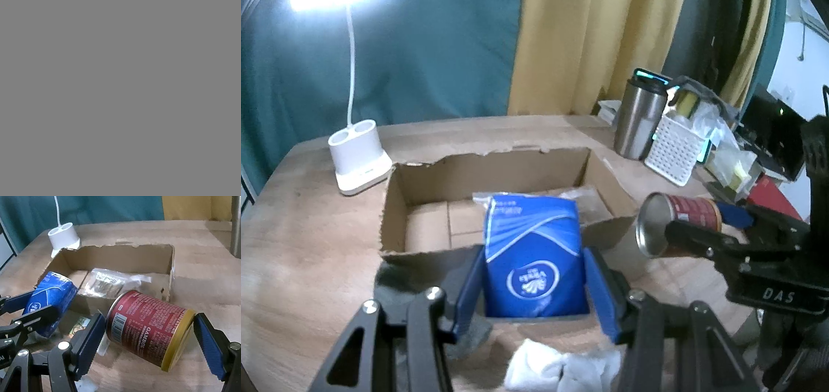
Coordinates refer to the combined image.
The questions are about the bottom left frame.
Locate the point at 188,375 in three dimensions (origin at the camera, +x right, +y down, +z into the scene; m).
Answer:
(0.083, 0.110, 0.168)

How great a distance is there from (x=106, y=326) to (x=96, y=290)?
5.84 inches

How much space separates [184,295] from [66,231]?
38.7cm

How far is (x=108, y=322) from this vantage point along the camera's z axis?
123 mm

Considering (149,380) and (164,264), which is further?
(164,264)

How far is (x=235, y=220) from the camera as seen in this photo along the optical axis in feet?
0.721

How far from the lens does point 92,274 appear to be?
0.301 metres

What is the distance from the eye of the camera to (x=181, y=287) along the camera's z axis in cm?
26.5

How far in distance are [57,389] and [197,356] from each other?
188mm

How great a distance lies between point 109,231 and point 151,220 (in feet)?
0.488

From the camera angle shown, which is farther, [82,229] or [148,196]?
[82,229]

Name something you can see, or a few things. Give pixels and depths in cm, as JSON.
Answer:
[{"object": "red can", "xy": [148, 325], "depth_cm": 10.6}]

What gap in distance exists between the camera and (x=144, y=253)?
0.900 feet

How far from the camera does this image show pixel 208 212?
375 millimetres

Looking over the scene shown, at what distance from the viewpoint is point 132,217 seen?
19.64 inches

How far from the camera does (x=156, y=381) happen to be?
178 millimetres

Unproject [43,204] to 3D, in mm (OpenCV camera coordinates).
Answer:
(-370, -380, 547)

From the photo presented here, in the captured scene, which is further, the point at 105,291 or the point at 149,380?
the point at 105,291
